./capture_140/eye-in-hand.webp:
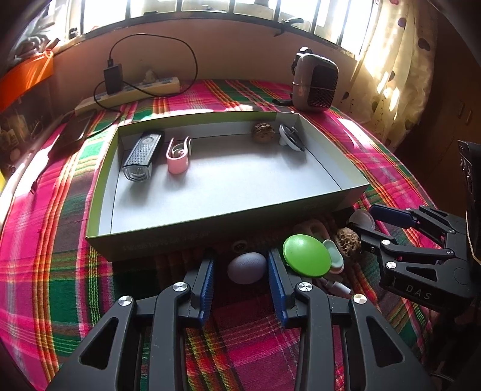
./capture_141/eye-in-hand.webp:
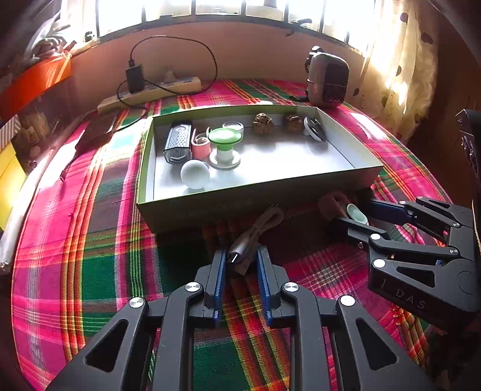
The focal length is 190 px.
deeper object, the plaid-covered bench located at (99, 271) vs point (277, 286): The plaid-covered bench located at (99, 271).
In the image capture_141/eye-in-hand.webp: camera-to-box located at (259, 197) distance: 5 inches.
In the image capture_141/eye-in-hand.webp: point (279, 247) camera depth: 5 inches.
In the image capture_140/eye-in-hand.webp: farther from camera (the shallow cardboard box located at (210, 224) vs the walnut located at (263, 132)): The walnut.
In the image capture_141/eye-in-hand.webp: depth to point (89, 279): 4 inches.
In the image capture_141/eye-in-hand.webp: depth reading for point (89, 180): 7 inches.
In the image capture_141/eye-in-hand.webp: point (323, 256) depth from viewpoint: 5 inches.
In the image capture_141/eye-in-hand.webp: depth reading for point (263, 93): 15 inches.
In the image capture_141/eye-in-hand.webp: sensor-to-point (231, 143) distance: 6 inches.
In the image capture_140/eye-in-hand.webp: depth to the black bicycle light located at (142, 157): 6 inches.
